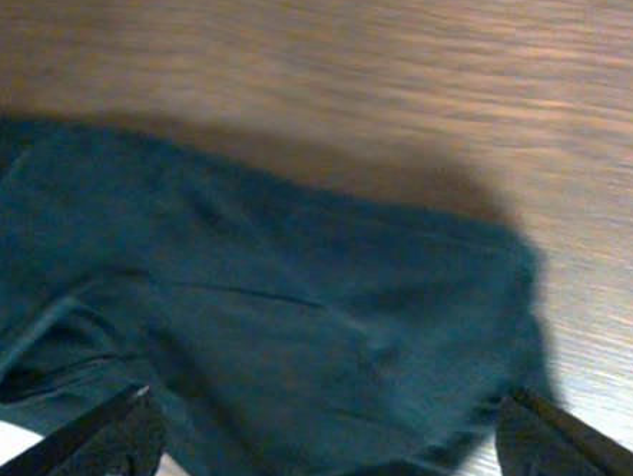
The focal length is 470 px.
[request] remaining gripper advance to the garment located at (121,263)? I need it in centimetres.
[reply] 10.8 cm
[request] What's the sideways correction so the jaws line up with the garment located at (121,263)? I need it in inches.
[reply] left by 3.6 in
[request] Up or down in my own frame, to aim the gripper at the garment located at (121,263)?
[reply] down
